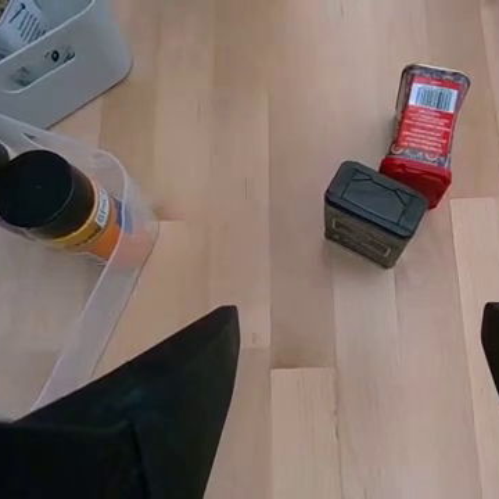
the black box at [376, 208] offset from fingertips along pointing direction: 0.16m
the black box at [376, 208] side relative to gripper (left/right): right
